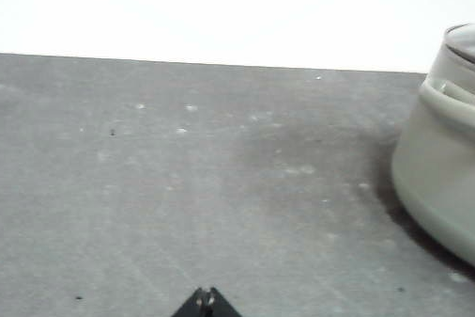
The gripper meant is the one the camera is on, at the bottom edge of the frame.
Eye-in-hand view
How far apart are the jaw tips and the pot at (452, 187), in millimeters? Answer in a sentence. The separation between the fingertips and the pot at (452, 187) measures 241 millimetres.
